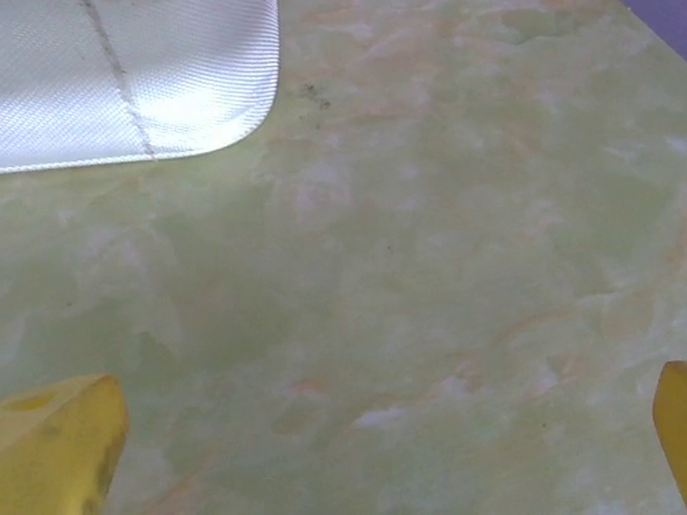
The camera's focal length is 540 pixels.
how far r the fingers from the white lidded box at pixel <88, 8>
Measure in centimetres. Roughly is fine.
14 cm
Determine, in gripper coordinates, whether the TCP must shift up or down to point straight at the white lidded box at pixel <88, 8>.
up
